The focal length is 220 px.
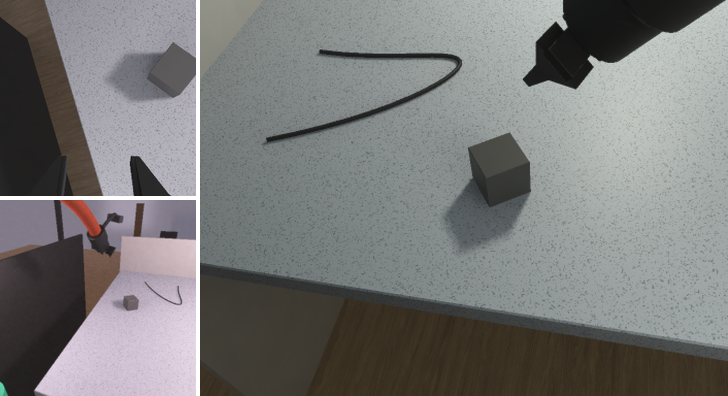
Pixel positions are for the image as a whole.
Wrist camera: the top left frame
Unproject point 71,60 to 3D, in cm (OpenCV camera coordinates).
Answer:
(-4.9, -6.7, 41.8)

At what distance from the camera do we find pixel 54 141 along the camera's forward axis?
1186mm

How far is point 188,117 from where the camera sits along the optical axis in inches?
14.97

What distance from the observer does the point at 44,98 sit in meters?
1.272

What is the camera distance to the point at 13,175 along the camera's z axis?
722mm

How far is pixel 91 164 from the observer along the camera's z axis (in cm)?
120.1

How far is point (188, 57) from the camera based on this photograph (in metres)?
0.335

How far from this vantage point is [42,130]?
3.564 feet

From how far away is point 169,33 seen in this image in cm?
39.8

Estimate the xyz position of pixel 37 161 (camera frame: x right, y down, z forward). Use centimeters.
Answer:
(-25.7, 27.2, 92.3)
